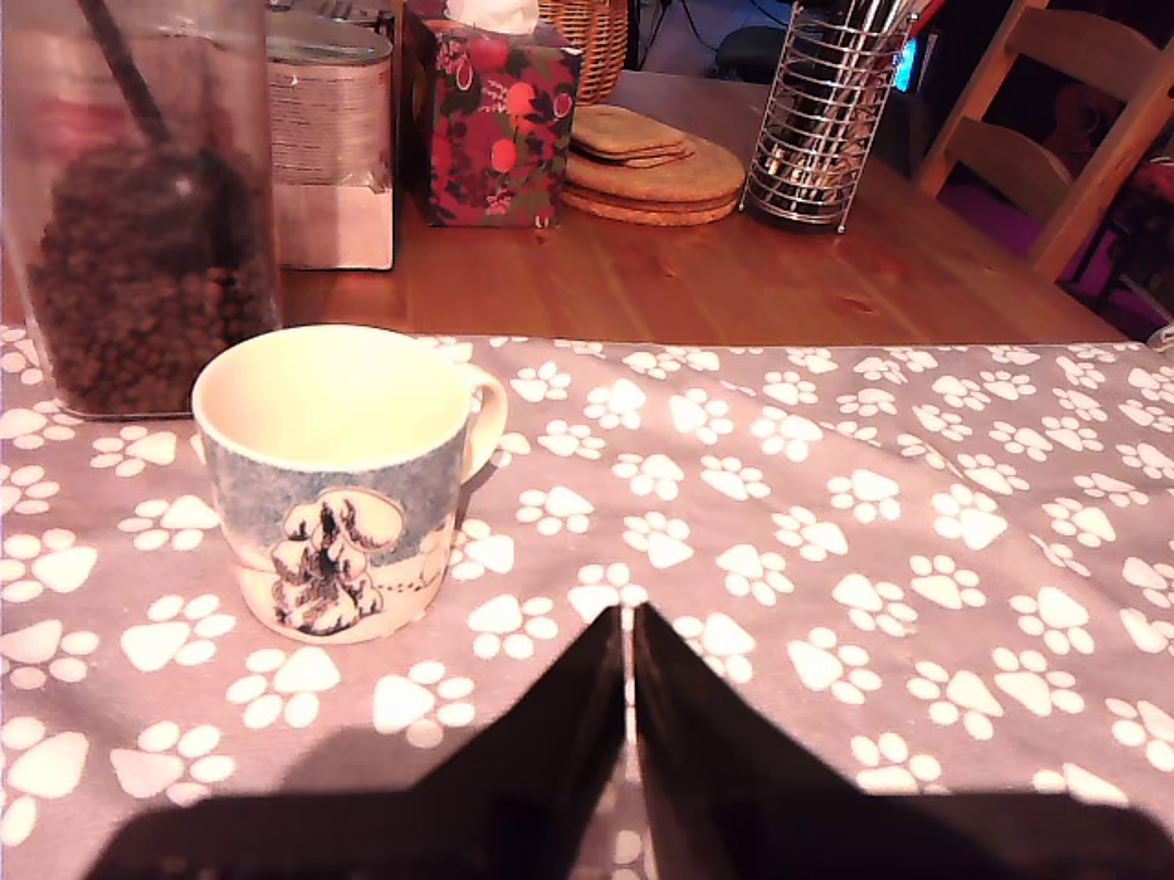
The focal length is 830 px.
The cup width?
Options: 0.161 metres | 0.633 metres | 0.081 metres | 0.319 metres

0.081 metres

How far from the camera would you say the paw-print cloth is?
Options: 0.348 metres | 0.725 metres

0.348 metres

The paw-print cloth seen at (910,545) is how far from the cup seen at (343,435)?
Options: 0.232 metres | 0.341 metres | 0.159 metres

0.232 metres

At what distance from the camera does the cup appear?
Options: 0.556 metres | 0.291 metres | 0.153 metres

0.291 metres

